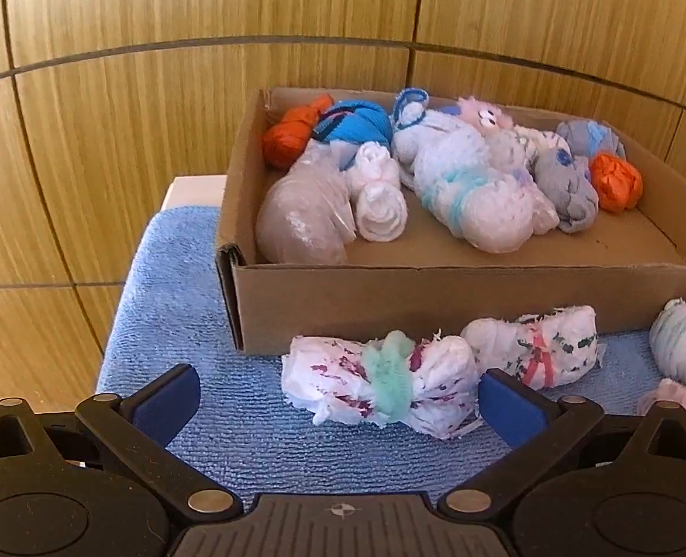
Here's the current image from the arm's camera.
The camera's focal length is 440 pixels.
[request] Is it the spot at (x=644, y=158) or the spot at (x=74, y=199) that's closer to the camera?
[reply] spot at (x=644, y=158)
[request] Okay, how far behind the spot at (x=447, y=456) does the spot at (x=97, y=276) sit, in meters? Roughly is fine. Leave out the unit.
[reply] 0.25
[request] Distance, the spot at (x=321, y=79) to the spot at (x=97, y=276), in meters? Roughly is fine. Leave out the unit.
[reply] 0.29
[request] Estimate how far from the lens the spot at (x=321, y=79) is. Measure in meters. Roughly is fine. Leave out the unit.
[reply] 0.29
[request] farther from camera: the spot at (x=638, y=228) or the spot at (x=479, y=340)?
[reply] spot at (x=638, y=228)
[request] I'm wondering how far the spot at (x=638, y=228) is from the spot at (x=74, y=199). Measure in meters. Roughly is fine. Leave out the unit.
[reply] 0.46
